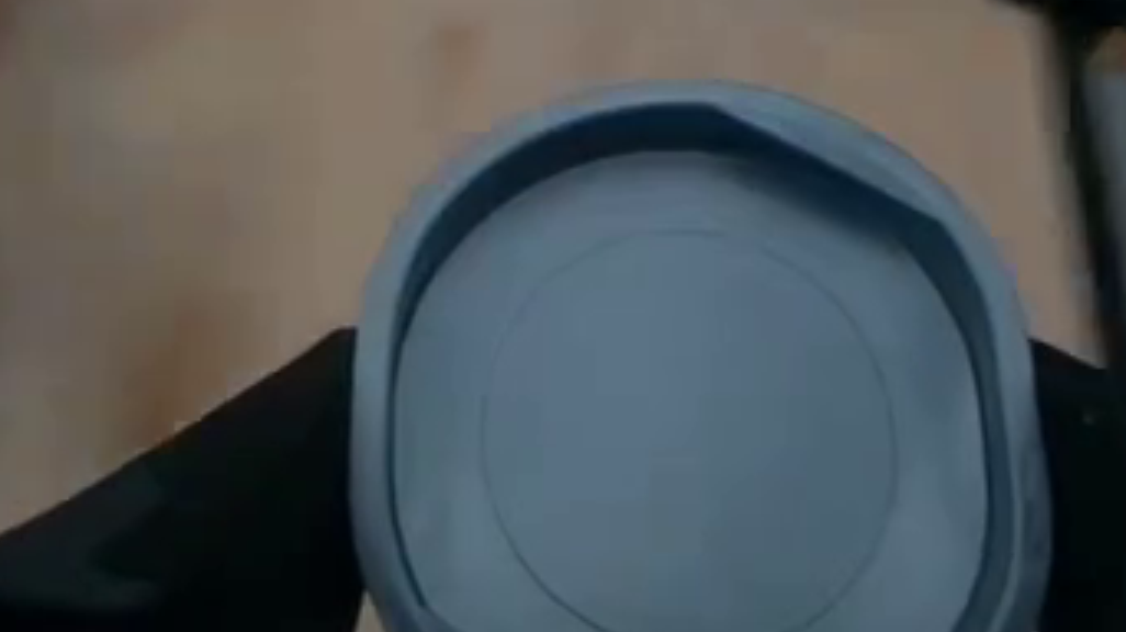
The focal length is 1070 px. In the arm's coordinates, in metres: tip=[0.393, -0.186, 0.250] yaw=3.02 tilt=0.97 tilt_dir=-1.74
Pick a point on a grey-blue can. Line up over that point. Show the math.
Grey-blue can: at (696, 469)
Going straight down, the gripper lands at: (702, 393)
Offset right in the picture: about -0.003 m
Offset up in the picture: about -0.012 m
Picture right, in the arm's axes = (cos(yaw), sin(yaw)) = (cos(3.02), sin(3.02)) = (-0.993, 0.121)
Picture up, in the arm's axes = (-sin(yaw), cos(yaw)) = (-0.121, -0.993)
Move = offset right * picture right + offset up * picture up = -0.003 * (-0.993, 0.121) + (-0.012) * (-0.121, -0.993) = (0.004, 0.012) m
Goal = tip + move = (0.393, -0.186) + (0.004, 0.012) = (0.397, -0.174) m
Distance to move = sqrt(0.004^2 + 0.012^2) = 0.013 m
Lined up already (within 0.02 m)? 0.013 < 0.02, so yes
